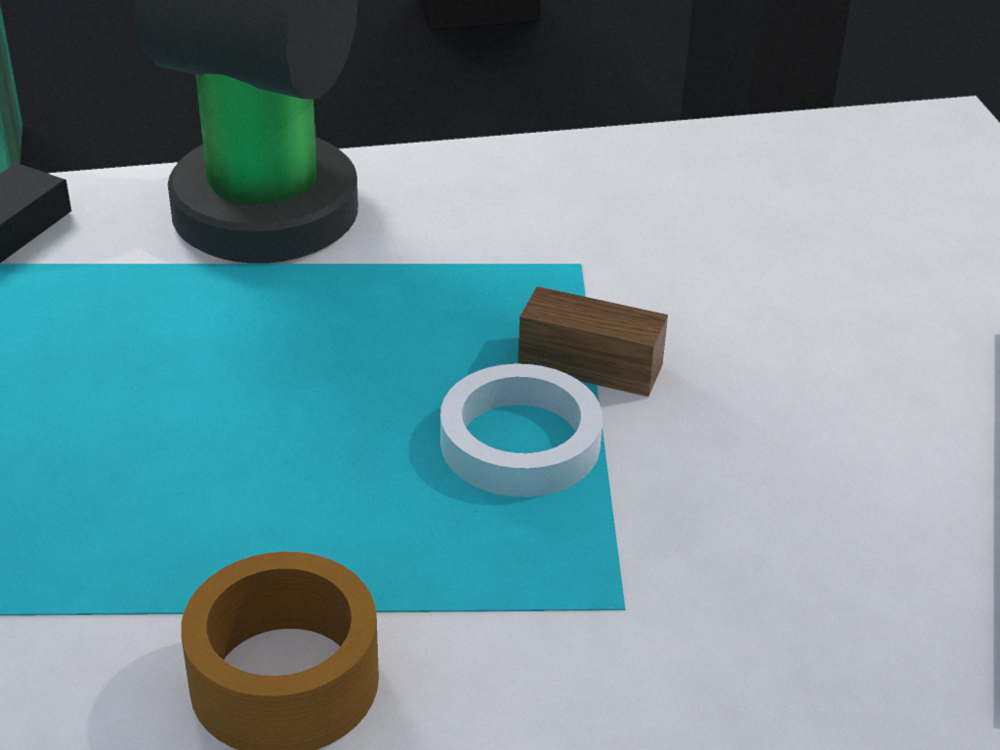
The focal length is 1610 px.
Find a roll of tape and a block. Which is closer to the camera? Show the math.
Roll of tape: at (269, 606), depth ≈ 89.2 cm
Block: at (593, 340), depth ≈ 106.2 cm
Depths: 89.2 < 106.2
Closer to the camera: roll of tape
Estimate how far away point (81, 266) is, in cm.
117.9
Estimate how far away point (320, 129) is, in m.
2.85
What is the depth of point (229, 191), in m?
1.18
